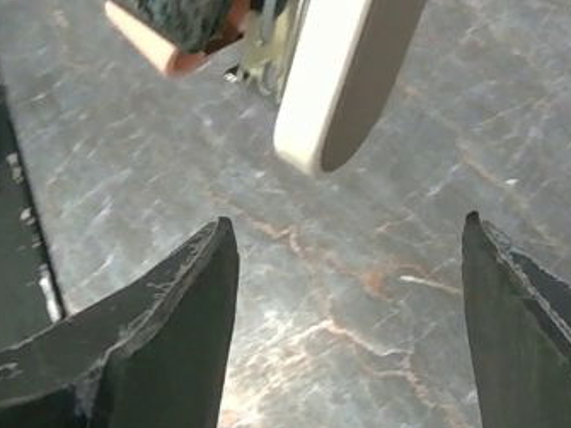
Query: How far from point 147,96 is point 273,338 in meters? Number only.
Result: 0.150
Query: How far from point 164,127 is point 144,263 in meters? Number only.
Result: 0.073
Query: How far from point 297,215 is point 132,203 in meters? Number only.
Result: 0.085
